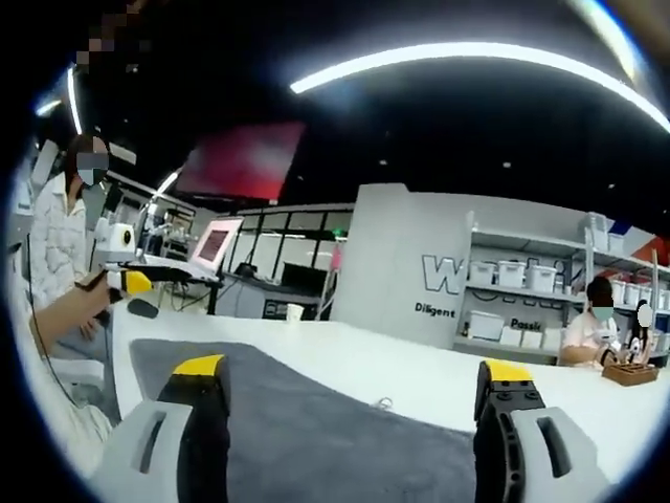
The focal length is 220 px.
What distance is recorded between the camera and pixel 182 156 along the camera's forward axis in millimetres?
3268

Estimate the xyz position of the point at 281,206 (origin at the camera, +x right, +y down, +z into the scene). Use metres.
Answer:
(-1.671, -1.367, 5.191)

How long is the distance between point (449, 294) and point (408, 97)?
2334 millimetres

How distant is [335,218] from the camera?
4361 millimetres

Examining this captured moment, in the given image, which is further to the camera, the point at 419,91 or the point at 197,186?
the point at 419,91

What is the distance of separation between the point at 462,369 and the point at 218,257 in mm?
969

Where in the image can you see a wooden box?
(630,373)

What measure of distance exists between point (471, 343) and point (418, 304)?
981 mm

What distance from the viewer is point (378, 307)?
2869mm

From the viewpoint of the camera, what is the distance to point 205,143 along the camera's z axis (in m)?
0.78

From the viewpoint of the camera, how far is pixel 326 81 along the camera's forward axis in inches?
54.06

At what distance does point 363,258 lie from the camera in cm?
307.0

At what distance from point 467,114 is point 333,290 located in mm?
2775

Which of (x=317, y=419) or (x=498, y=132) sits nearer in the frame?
(x=317, y=419)

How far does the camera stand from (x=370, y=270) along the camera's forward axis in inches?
118.30

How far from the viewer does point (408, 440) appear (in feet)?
0.76

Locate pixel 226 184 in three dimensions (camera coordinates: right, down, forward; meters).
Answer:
(-0.468, -0.296, 0.720)

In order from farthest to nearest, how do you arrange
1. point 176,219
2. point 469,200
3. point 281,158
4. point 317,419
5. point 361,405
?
point 176,219 > point 469,200 > point 281,158 > point 361,405 > point 317,419
